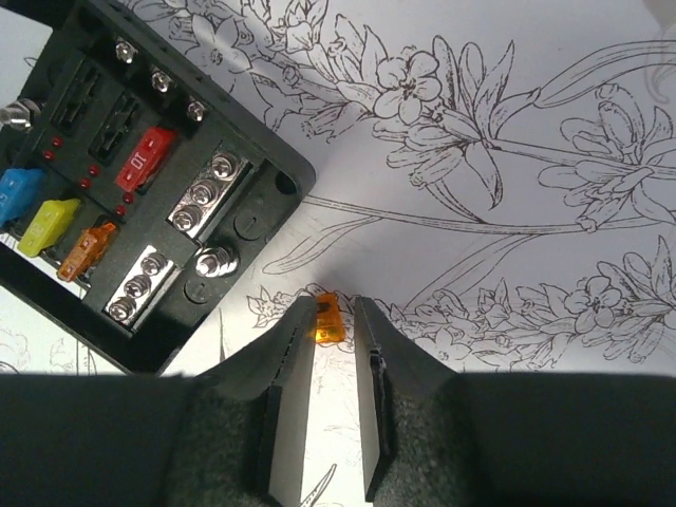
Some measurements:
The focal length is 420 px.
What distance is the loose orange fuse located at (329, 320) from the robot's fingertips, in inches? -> Looks like 0.3 in.
